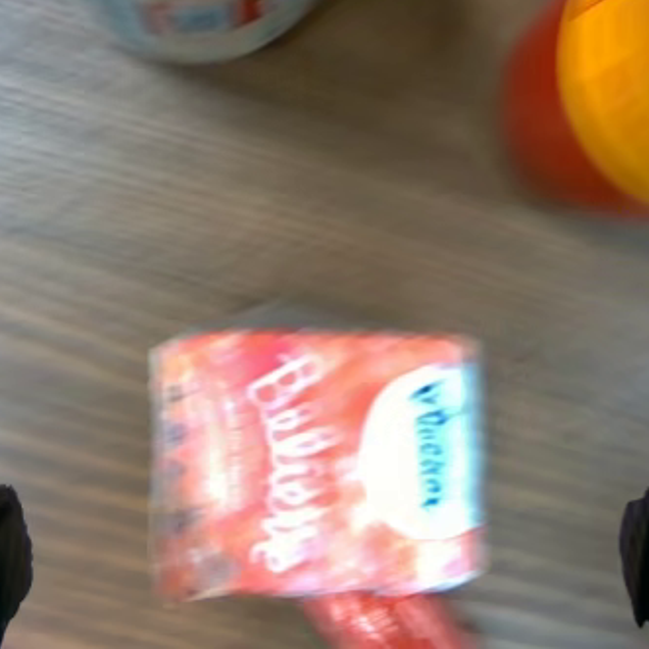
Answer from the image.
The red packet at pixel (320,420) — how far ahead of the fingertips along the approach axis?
About 4.0 cm.
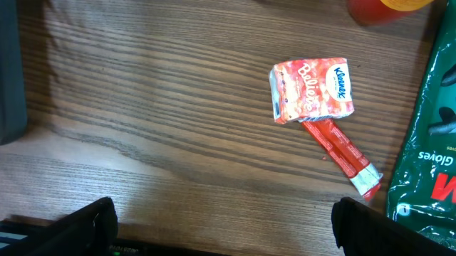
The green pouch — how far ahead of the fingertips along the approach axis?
About 12.0 cm.
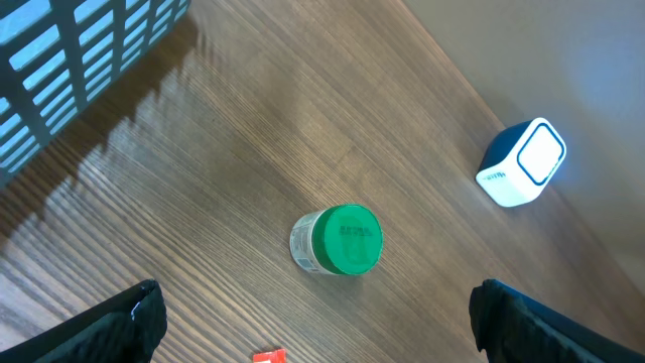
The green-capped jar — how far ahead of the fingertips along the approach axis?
About 17.5 cm.
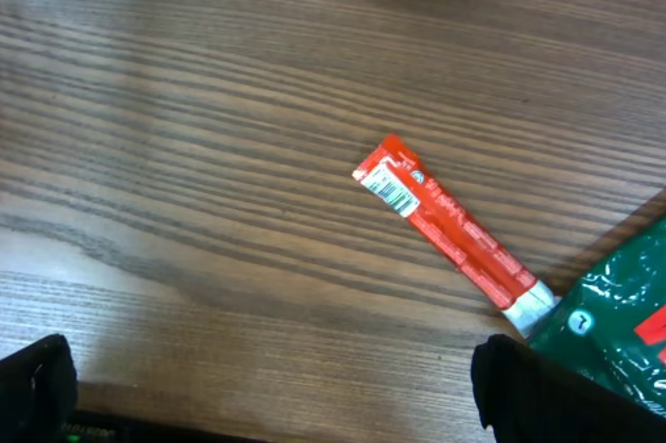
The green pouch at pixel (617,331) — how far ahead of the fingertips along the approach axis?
About 12.1 cm.
